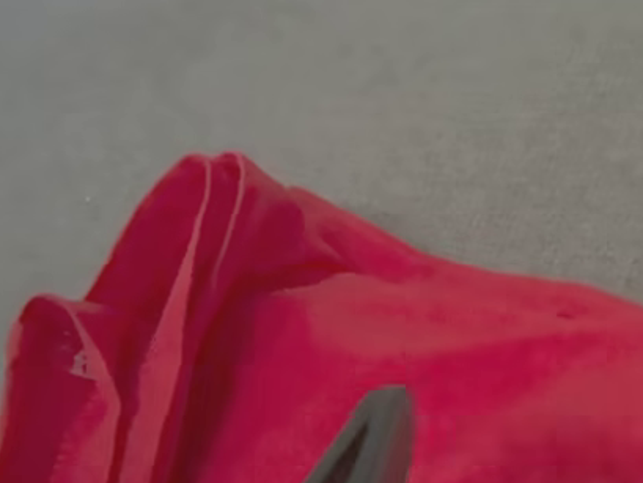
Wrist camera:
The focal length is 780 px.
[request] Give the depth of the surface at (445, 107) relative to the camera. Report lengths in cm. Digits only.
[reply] 28.7
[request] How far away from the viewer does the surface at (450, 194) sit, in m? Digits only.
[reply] 0.257
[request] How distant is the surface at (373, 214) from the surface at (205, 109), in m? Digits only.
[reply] 0.121
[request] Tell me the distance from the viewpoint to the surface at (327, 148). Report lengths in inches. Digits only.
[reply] 11.9
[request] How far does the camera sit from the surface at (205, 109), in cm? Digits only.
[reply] 36.1
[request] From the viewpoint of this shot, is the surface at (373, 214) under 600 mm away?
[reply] yes
